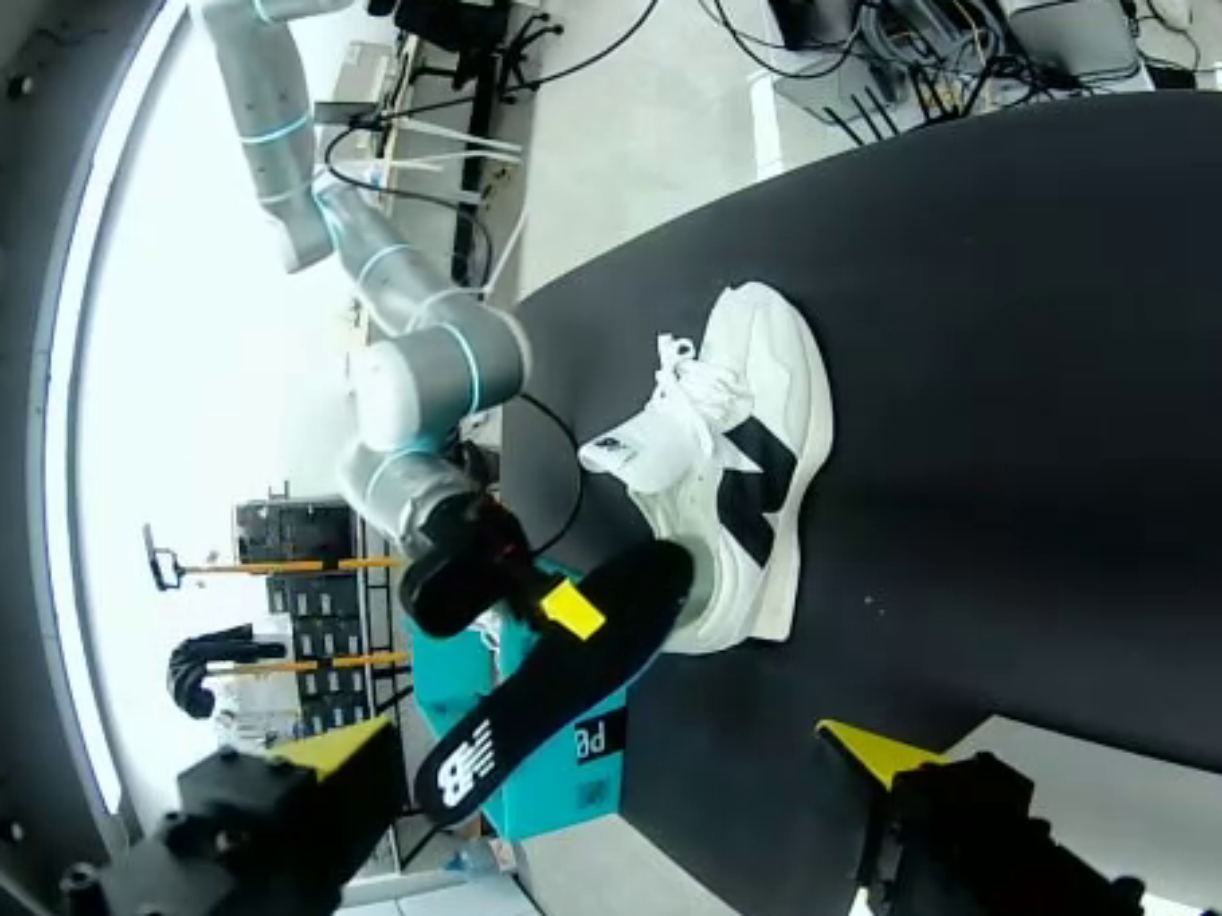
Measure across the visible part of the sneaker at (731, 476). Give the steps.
Real span: about 23.2 cm
Opposite edges: (669, 337), (791, 609)
Span in the image = sqrt((791 - 669)^2 + (609 - 337)^2) = 298 px
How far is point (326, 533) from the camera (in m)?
2.694
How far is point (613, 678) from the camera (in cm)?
35.6
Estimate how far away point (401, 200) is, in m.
3.023
